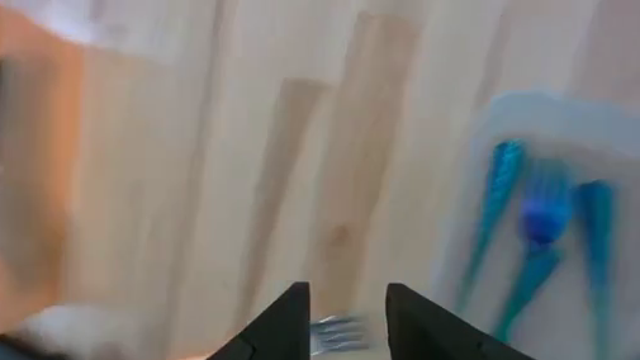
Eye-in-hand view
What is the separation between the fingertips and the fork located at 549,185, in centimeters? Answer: About 19.3 cm
